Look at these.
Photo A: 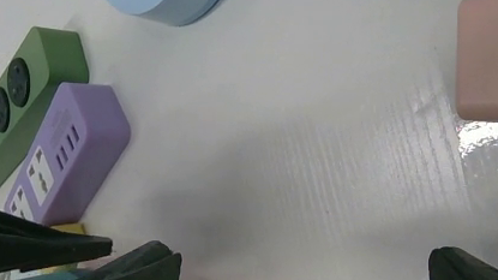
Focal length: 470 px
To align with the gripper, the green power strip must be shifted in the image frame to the right.
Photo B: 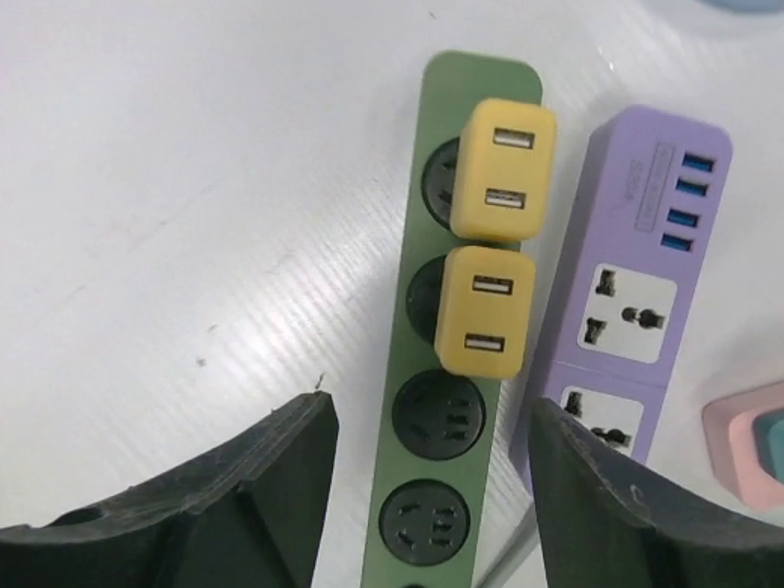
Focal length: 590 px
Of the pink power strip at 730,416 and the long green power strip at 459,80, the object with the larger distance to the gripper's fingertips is the pink power strip.
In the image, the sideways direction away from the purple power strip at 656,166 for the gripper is left.
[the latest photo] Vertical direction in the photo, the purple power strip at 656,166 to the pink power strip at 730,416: down.
